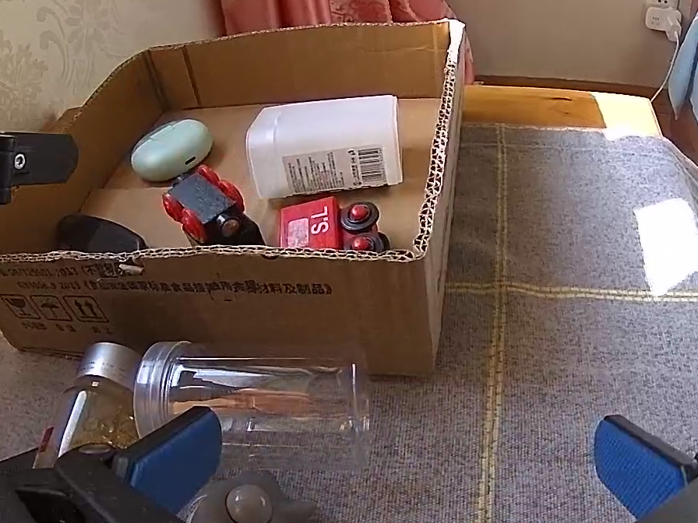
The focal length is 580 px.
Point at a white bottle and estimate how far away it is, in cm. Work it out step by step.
Position in the image: (319, 146)
Endpoints: (248, 155), (397, 137)
Size in the image = √((397 - 248)² + (155 - 137)²) = 150 px
Actual size ≈ 8.2 cm
Distance from the camera = focal length · actual size / size in the image = 580 · 8.2 / 150 = 31.7 cm
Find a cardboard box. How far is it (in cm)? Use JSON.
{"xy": [266, 300], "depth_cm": 22.7}
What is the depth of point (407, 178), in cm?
34.2
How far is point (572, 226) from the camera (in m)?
0.33
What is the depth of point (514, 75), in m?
1.43
